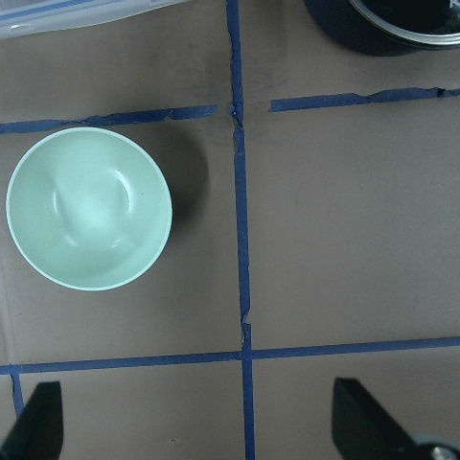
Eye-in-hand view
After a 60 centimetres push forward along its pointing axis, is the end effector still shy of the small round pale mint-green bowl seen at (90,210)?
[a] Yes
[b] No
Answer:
b
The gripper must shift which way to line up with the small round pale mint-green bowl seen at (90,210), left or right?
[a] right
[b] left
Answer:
b
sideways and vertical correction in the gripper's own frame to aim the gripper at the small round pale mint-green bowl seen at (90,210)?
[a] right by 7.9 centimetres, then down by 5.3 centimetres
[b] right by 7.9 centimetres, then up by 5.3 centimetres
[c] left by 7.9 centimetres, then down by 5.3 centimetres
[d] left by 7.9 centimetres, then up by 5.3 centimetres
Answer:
d
